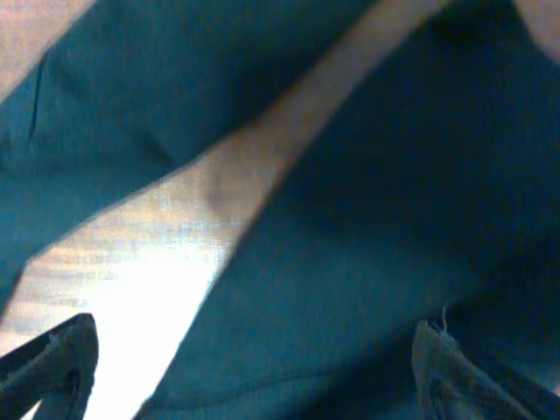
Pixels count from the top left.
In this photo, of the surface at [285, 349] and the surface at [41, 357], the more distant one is the surface at [285, 349].
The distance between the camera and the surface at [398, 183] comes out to 6 inches.
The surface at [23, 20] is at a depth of 6 inches.
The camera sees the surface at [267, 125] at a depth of 6 inches.
